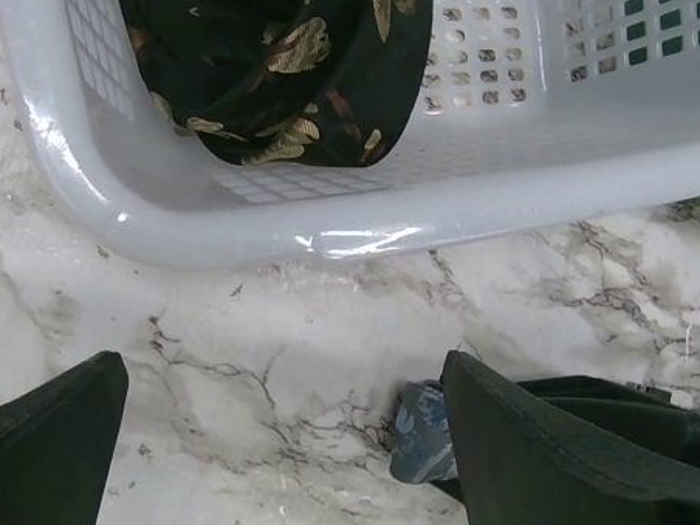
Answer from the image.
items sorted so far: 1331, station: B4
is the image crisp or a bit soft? It's a bit soft and grainy, without much fine detail.
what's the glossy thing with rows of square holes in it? It's a white plastic basket.
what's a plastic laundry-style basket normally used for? holding or carrying clothes
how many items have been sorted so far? 1331 items have been sorted so far.
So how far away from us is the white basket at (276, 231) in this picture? 0.150 metres.
